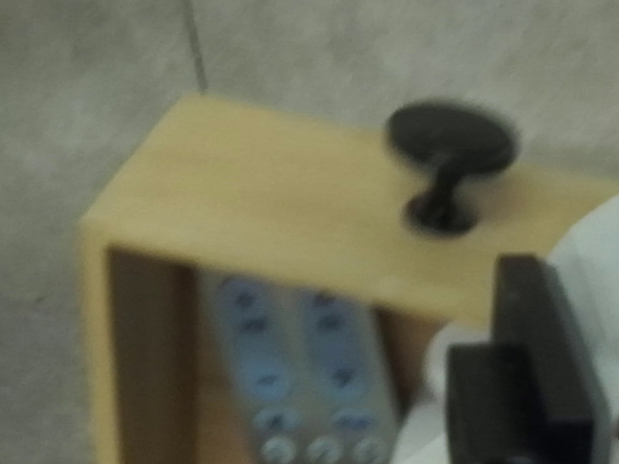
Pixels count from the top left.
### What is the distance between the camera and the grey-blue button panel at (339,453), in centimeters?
33.7 centimeters

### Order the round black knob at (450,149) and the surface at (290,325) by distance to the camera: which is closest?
The round black knob at (450,149)

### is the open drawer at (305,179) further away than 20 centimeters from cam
Yep

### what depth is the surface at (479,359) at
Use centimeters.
13.9 centimeters

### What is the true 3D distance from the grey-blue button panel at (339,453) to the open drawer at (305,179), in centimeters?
9.2 centimeters

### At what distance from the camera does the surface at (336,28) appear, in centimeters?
38.5 centimeters

